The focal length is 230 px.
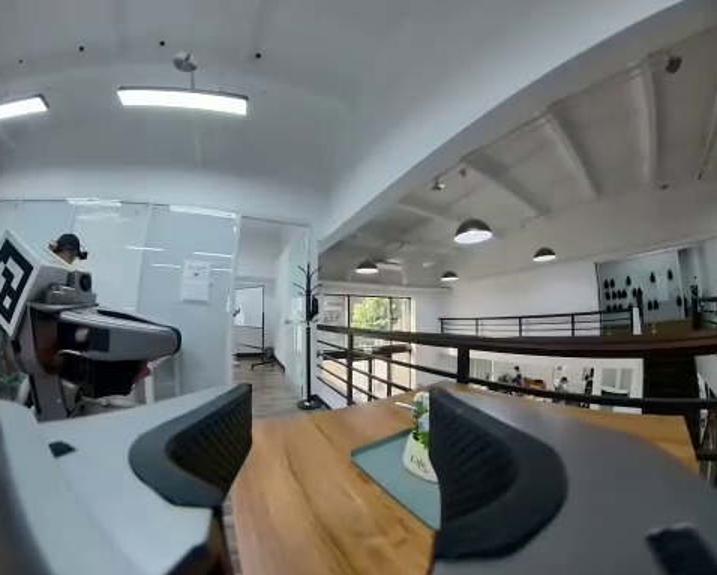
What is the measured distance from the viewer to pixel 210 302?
92.27 inches

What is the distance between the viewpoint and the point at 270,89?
6.786 feet

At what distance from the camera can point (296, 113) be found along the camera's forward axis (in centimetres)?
249.2

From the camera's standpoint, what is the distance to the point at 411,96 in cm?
152.6

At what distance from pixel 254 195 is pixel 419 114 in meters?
2.257

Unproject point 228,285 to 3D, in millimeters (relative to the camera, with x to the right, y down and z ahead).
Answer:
(-1551, -15, 2474)

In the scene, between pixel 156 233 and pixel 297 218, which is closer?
pixel 156 233

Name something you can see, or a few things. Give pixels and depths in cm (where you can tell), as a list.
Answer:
- pot (417, 449)
- coat stand (308, 344): 271.8 cm

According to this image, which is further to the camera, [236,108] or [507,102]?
[236,108]

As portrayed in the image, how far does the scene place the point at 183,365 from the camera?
6.877 ft

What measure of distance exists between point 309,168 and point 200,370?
314.4 cm

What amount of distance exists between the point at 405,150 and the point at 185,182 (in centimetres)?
267.5

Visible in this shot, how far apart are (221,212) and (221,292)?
1.019 meters

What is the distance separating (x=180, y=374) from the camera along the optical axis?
206.1cm

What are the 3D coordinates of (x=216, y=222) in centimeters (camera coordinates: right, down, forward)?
(-175.7, -80.7, 246.6)

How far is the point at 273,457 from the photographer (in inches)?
18.14

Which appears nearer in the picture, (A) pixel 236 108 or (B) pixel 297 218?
(A) pixel 236 108

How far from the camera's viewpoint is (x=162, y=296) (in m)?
2.057
